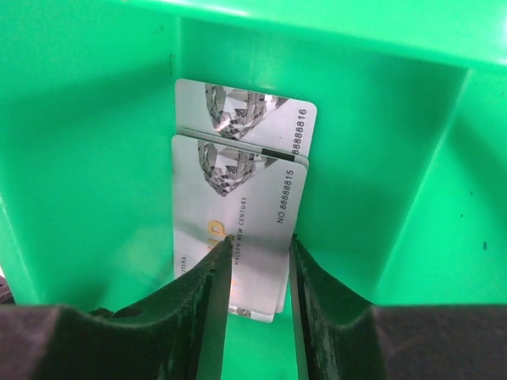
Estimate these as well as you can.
In a straight line, is the bin near column 420, row 212 within 0.1 m of where the gripper's fingertips are? Answer in JSON.
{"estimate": true}
Should the whitish credit card near column 247, row 117 go down or up in the frame in order to reach the bin near column 420, row 212? Answer in JSON.
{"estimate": "down"}
hey, in this photo is the whitish credit card near column 247, row 117 on the left or right side of the bin near column 420, row 212? Answer in JSON.
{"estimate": "left"}
